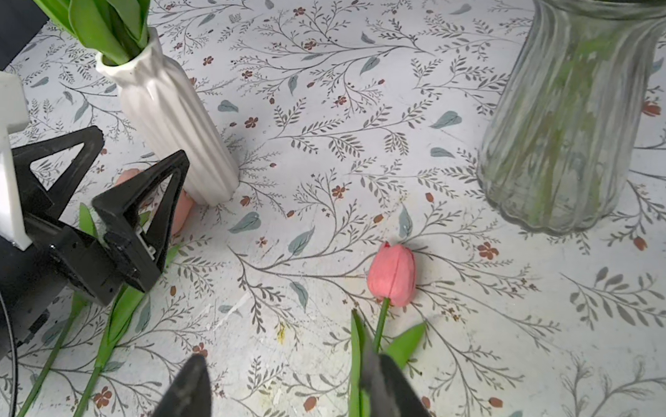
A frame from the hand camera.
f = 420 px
Out of point (236, 17) and point (631, 102), the one further from the camera is point (236, 17).
Measured from the camera, point (341, 192) is 42 cm away.
Looking through the camera, point (422, 382) is about 33 cm away.
When point (421, 103) and point (200, 45) are compared by camera distance, the farther is point (200, 45).
The segment joining point (421, 103) and point (631, 102) has a length of 22 cm.
In camera coordinates, point (462, 350) has a depth of 34 cm.
